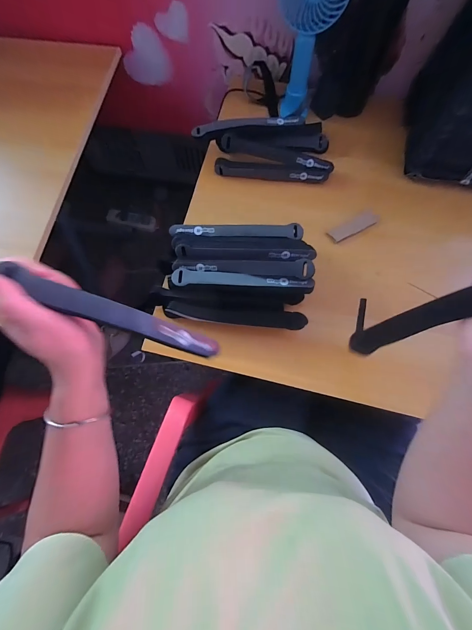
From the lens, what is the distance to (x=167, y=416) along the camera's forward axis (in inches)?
15.94

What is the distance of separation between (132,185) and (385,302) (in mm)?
1063

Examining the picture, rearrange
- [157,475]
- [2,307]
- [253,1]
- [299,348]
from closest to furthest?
[2,307] < [157,475] < [299,348] < [253,1]

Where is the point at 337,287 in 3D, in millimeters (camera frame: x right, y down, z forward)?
(172, -46, 457)

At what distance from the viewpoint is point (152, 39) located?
58.2 cm

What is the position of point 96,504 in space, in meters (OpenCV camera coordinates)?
(-0.153, 0.207, 0.296)

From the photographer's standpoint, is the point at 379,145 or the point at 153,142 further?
the point at 153,142

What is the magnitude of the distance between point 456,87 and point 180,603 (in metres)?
0.683

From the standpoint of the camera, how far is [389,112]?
57.3 cm

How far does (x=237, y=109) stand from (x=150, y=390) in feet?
2.685

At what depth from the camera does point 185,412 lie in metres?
0.413

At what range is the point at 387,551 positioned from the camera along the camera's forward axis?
20.3cm

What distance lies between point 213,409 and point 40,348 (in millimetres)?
316

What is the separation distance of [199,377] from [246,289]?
56.2 centimetres

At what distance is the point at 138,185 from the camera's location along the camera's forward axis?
1.094 meters

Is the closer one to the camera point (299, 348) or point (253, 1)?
point (299, 348)

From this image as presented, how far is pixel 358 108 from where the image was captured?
0.554 meters

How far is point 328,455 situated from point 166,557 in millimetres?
282

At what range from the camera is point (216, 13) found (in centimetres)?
52.7

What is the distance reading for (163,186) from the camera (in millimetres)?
1111

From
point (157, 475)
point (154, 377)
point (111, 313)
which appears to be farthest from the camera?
point (154, 377)

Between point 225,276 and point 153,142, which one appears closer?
point 225,276

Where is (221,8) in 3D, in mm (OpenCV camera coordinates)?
(-28, -588, 520)
